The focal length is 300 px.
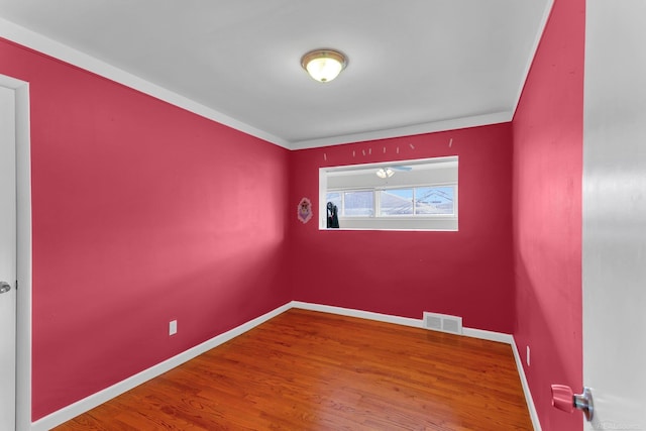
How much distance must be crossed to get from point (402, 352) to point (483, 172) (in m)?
2.10

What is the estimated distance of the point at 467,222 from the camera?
3.36 meters

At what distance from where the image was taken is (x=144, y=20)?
5.57 feet

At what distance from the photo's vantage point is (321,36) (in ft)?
6.02

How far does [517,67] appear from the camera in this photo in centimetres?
219

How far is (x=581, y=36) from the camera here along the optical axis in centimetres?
103

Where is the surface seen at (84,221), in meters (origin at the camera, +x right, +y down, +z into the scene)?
(-1.64, 0.04, 2.05)

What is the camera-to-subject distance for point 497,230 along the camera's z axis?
10.5 ft

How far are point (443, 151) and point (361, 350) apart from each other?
7.76ft

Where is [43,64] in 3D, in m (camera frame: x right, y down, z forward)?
(-1.75, -0.95, 1.86)

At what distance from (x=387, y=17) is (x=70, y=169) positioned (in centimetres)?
221

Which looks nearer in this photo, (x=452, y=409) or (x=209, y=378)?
(x=452, y=409)

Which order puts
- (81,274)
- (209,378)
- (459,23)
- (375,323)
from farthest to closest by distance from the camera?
1. (375,323)
2. (209,378)
3. (81,274)
4. (459,23)

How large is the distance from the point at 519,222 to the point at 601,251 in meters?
2.33

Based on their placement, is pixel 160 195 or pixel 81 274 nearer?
pixel 81 274

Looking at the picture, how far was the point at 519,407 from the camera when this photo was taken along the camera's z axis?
2070 mm

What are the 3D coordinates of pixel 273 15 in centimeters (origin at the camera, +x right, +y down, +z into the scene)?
(-28, -111, 165)

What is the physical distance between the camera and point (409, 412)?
79.7 inches

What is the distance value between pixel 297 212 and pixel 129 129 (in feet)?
7.88

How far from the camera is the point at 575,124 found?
1.11m

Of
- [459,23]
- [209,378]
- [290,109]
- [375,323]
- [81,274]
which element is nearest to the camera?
[459,23]

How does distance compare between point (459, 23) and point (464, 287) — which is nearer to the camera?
point (459, 23)

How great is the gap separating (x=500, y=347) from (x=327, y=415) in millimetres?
2039
